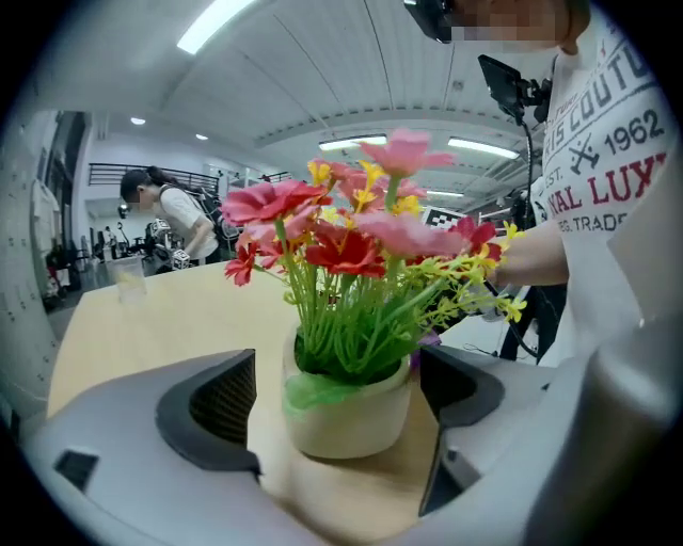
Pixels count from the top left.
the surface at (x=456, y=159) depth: 275.5 centimeters
